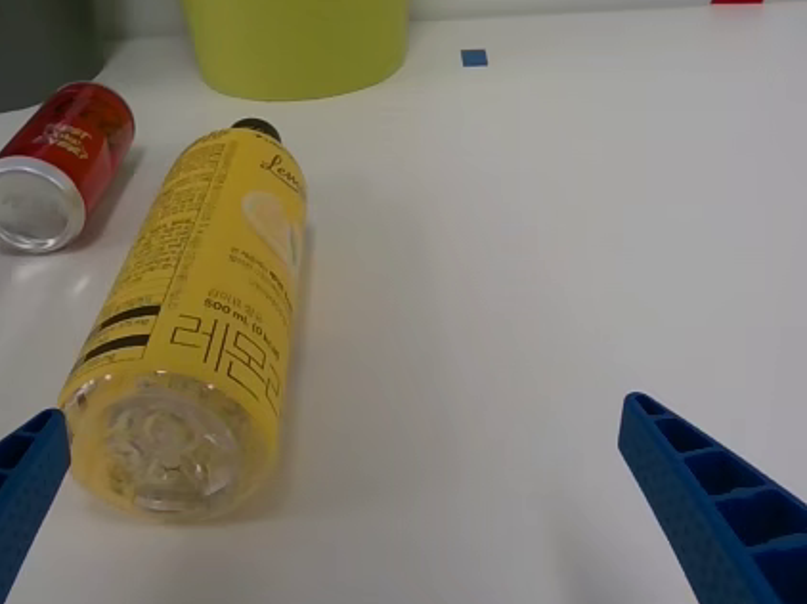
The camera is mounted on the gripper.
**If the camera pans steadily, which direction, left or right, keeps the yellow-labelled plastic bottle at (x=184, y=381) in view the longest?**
Left

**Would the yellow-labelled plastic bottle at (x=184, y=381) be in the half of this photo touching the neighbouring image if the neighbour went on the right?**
No

